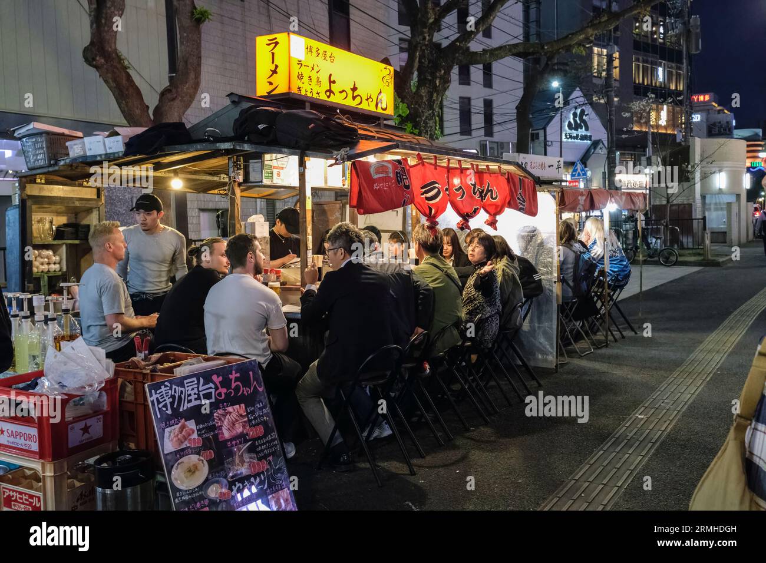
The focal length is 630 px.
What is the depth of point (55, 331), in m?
4.996
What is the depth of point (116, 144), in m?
6.465
